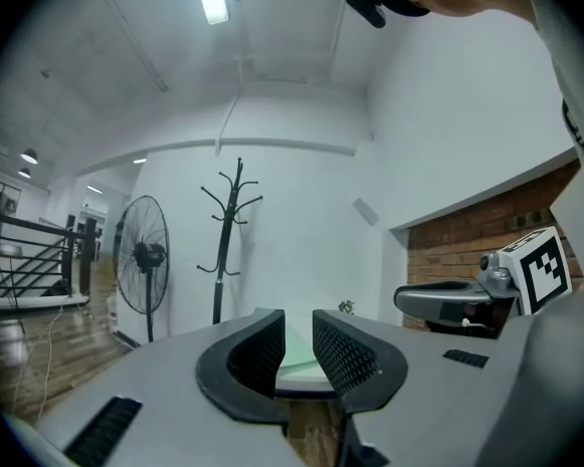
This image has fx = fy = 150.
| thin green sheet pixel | x=301, y=360 |
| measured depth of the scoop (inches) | scoop not visible |
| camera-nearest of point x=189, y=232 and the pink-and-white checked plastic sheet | can't see any pink-and-white checked plastic sheet |
